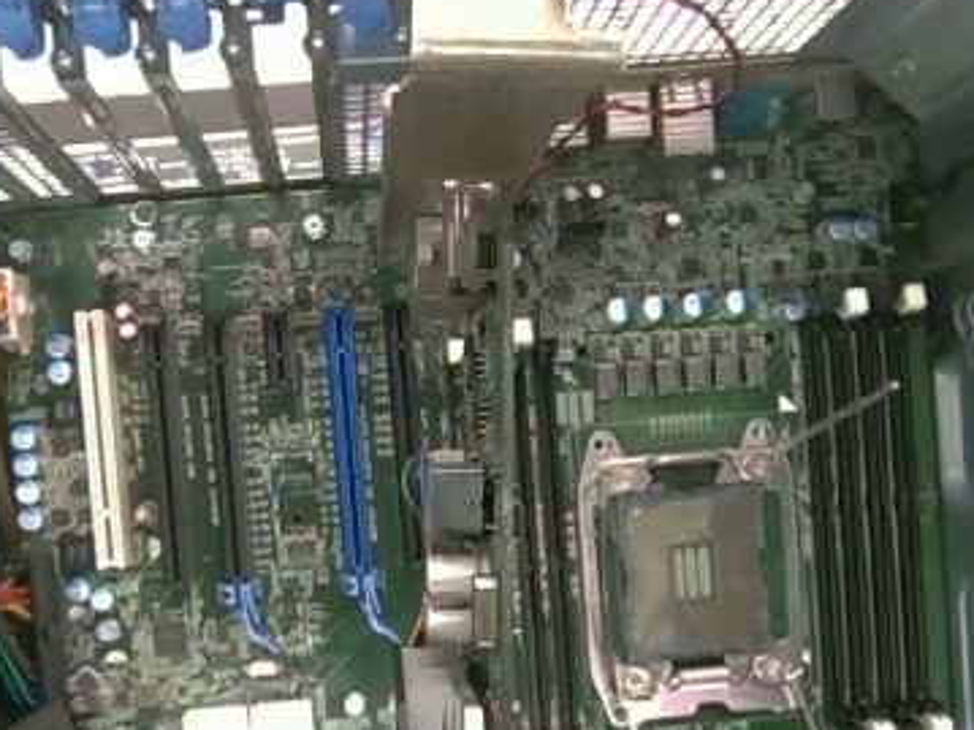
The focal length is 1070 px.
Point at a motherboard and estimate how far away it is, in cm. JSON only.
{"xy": [625, 470], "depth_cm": 37.0}
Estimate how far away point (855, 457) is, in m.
0.37
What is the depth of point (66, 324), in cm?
36.3
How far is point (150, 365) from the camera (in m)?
0.36
